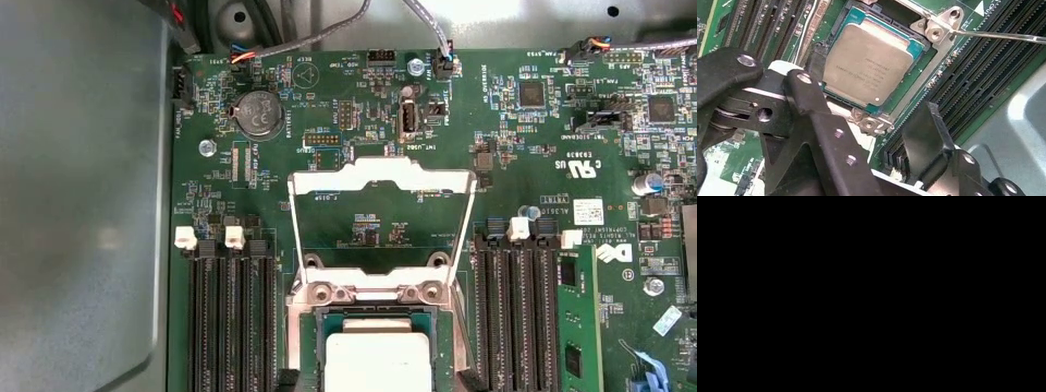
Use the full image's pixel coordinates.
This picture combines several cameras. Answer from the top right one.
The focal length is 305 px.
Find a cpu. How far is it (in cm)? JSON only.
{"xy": [868, 65], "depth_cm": 16.9}
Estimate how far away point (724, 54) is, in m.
0.098
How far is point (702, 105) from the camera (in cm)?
7.6
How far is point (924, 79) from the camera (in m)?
0.183
